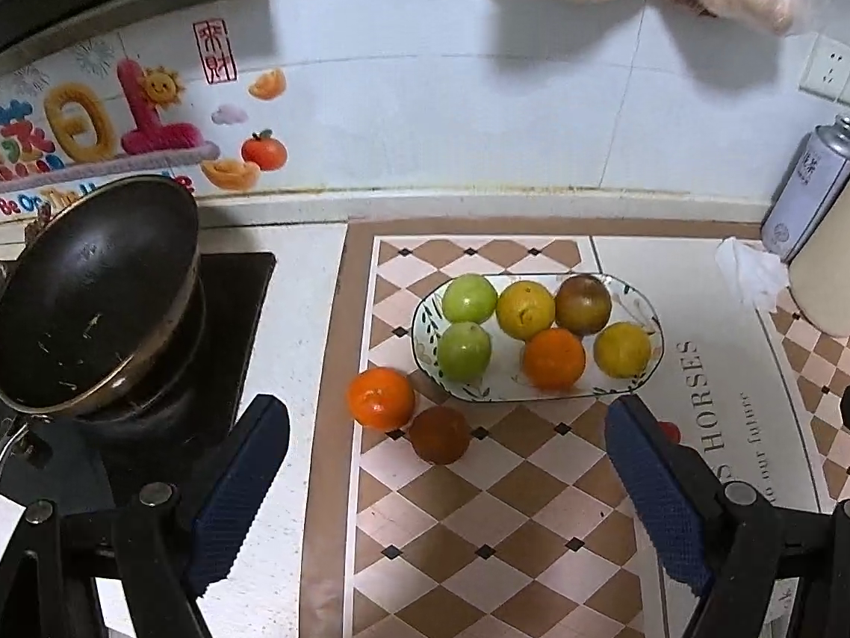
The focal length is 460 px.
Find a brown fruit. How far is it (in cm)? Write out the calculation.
Pixel: (584, 302)
Edges: (584, 274), (584, 335)
Size in the image = 335 - 274 = 61 px
True size ≈ 6.4 cm
Distance = focal length · true size / size in the image = 460 · 6.4 / 61 = 48.3 cm
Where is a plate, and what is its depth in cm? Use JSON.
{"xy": [501, 383], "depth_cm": 45.2}
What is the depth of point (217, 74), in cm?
44.2
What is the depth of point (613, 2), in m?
0.39
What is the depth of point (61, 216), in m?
0.43
